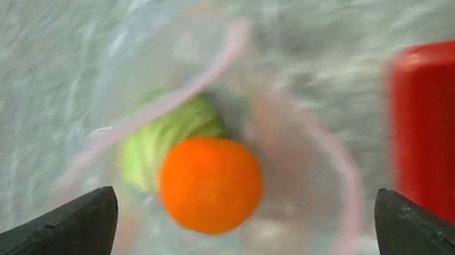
How far ahead of your fingertips is the green ball at [149, 148], counting only the way the gripper faces (centimeters)? Answer: ~15.9 cm
Which side would I find the zipper at [352, 205] on relative to my fingers, left or right? Answer: Right
How far is the orange ball at [211, 185] displaced sideways from the gripper fingers (centimeters)? Answer: 2.8 cm left
If the gripper moves 7.7 cm in the direction it points, is it still short of the zipper at [352, 205], or not? Answer: Yes
The green ball at [149, 148] on the left side of the tool? Answer: Yes
Would a 17 cm advance of the TCP along its approach vector fall short of the orange ball at [211, 185]? Answer: No
